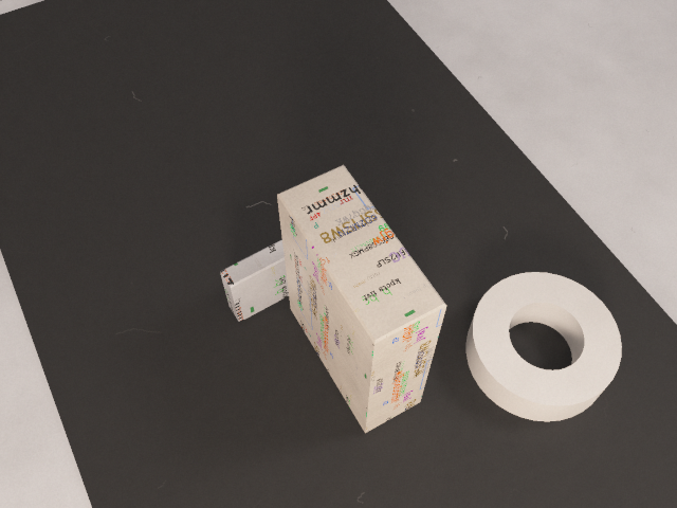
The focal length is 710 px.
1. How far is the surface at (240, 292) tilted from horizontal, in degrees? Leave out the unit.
90
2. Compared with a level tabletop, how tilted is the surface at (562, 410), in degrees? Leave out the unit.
89
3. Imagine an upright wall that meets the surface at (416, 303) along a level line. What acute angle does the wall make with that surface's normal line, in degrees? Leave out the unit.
0
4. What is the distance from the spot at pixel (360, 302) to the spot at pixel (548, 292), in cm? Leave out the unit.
12.0
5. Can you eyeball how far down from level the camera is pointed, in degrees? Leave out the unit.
58
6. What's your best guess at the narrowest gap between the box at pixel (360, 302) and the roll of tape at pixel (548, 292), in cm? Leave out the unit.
2.7
